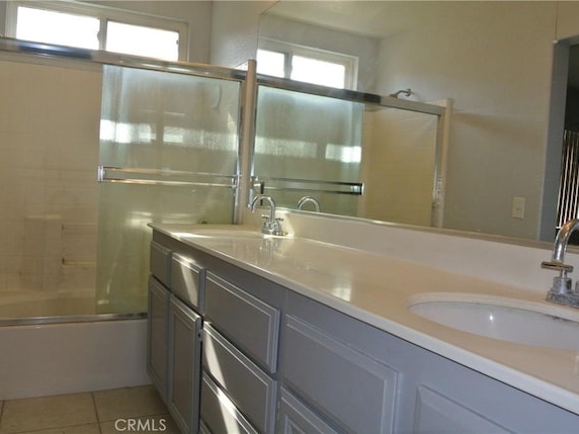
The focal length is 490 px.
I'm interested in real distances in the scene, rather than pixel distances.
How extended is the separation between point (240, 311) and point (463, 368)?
0.80m

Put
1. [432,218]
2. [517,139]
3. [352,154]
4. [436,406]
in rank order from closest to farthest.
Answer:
[436,406]
[517,139]
[432,218]
[352,154]

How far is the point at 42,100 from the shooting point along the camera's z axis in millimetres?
3328

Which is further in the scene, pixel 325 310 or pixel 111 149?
pixel 111 149

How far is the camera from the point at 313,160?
2499 mm

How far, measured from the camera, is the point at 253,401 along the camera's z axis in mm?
1281

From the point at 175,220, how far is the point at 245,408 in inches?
60.1

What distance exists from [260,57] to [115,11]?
65.2 inches

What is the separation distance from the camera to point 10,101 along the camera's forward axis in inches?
127

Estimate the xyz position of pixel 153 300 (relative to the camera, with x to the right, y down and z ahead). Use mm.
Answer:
(-657, 405, 2344)

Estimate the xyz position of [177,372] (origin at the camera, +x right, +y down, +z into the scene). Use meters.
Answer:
(-0.45, 0.62, 1.94)

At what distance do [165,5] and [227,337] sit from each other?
10.6ft

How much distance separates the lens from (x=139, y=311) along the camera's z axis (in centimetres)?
262

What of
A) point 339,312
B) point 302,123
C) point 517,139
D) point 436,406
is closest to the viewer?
point 436,406

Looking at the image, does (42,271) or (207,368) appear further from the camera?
(42,271)

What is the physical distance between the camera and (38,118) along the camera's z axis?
3.33m

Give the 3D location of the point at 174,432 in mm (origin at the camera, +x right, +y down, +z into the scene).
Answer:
(-502, 943, 2125)

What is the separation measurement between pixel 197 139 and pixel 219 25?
1.53 meters

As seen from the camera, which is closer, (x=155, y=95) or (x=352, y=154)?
(x=352, y=154)

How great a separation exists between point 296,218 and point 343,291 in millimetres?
1281

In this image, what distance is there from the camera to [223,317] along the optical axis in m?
1.52

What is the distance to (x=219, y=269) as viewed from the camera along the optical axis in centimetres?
159

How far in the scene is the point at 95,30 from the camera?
12.5 ft
